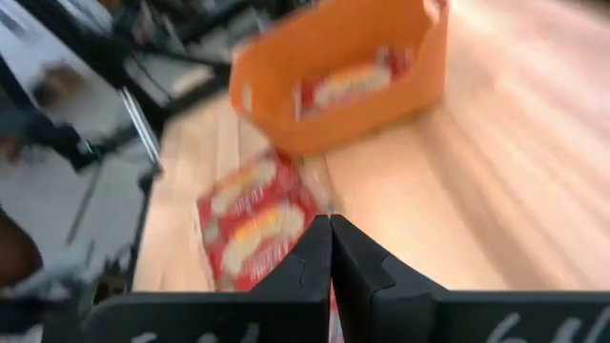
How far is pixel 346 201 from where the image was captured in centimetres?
37.2

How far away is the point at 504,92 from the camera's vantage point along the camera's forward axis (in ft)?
1.18

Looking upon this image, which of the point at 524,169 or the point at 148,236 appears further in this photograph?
the point at 148,236

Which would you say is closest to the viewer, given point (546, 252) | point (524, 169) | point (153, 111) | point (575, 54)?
point (546, 252)

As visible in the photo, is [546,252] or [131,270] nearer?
[546,252]

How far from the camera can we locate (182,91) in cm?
72.1

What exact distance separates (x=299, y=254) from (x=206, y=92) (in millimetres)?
700

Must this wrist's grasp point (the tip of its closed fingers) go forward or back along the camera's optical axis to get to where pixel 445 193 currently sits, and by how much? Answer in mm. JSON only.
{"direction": "forward", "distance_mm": 213}

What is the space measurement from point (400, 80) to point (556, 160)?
0.555 feet

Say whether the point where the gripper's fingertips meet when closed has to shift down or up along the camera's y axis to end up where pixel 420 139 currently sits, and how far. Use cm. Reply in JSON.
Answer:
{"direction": "up", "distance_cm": 5.9}

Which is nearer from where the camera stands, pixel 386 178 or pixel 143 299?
pixel 143 299

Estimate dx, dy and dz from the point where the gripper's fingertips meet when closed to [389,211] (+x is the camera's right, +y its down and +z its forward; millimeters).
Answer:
(85, 24, 231)

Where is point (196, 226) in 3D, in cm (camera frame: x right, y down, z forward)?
(-15.9, 8.1, 46.5)

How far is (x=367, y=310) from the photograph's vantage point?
0.209 feet

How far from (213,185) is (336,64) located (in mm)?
281

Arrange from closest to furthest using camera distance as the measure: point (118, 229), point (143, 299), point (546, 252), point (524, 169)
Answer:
point (143, 299) → point (546, 252) → point (524, 169) → point (118, 229)

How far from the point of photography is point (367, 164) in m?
0.39

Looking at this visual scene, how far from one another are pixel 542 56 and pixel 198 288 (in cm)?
50.8

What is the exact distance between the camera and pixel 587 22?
1.199 feet

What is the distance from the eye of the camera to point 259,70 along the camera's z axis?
0.48 meters

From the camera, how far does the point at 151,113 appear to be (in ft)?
2.30

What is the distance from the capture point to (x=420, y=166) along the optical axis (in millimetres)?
354

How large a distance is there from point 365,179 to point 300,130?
102 mm

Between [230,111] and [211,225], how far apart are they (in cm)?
27.7

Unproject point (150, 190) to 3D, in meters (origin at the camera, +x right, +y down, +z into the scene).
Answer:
(-0.292, 0.033, 0.589)

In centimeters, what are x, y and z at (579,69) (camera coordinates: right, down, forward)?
(30.4, -11.3, 33.5)

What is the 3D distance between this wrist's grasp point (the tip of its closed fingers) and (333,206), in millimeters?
269
